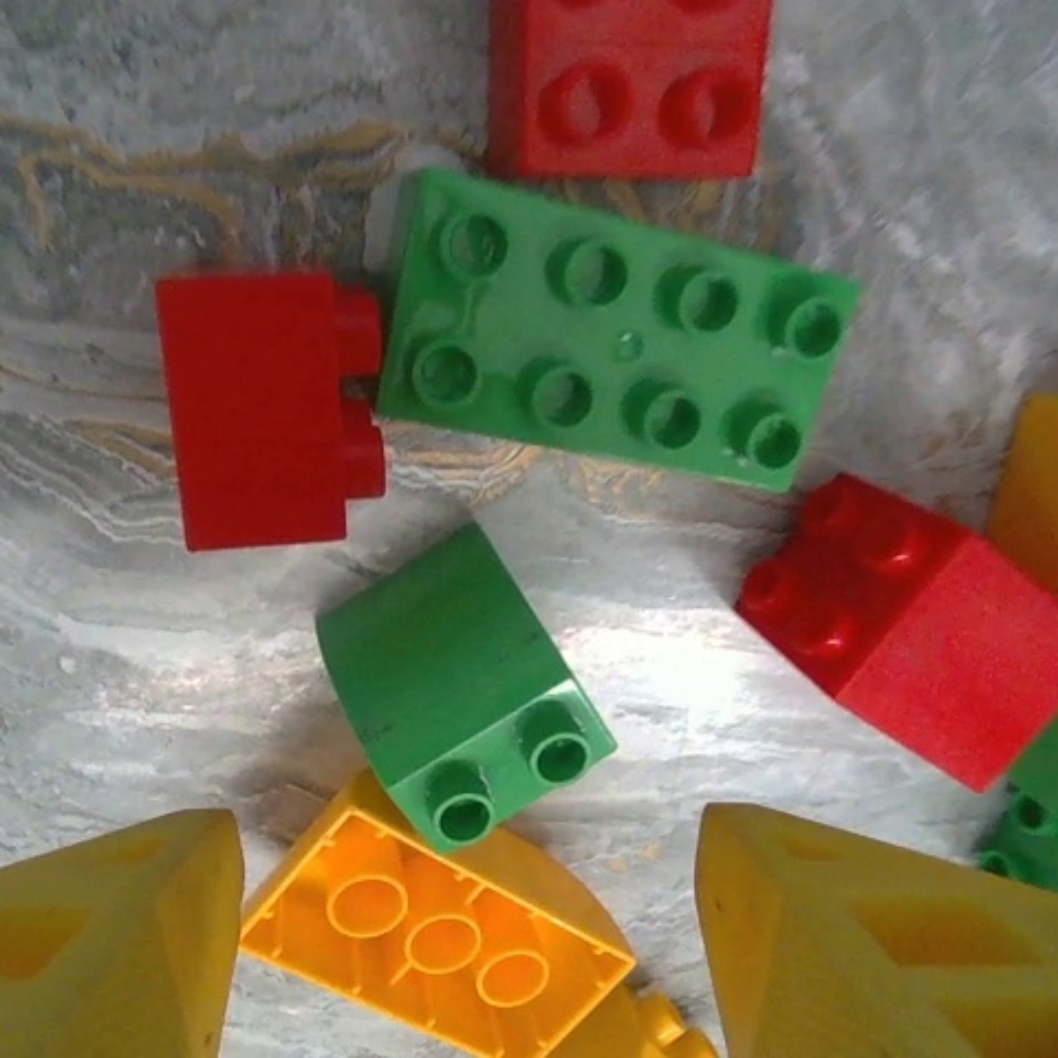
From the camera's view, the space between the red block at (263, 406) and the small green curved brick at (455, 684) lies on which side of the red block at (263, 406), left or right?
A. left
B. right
B.
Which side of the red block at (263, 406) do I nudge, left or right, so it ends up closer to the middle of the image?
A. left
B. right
A.
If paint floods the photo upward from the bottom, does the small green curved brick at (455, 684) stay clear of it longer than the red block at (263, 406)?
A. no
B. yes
A.
